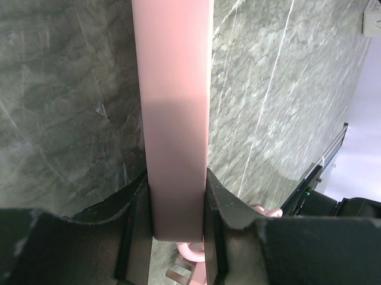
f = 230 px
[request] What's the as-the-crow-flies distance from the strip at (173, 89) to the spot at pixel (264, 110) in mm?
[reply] 176 millimetres
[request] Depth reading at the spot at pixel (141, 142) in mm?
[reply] 138 millimetres
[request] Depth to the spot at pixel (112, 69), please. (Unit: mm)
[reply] 110 millimetres
